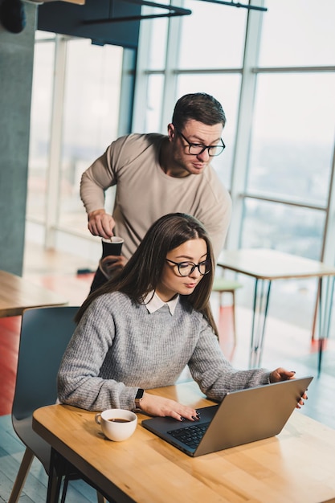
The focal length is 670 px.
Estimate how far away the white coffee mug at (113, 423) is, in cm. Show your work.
Edges: (94, 419), (137, 419)
True size ≈ 10.0 cm
Size in pixels = 137 - 94 = 43 px
Depth = focal length * true size / size in pixels = 670 * 10.0 / 43 = 155.8 cm
